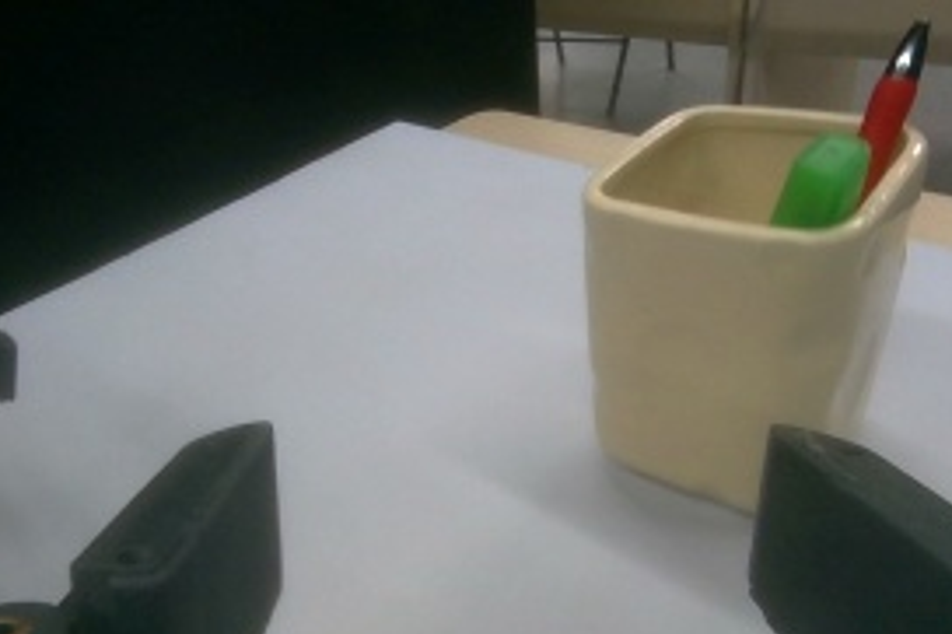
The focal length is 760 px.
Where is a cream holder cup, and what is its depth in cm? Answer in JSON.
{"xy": [740, 306], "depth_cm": 21.0}
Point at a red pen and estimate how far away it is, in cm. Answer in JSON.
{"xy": [894, 96], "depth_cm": 21.0}
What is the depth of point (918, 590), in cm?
7.2
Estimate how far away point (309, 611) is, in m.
0.27
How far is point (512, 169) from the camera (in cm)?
51.3
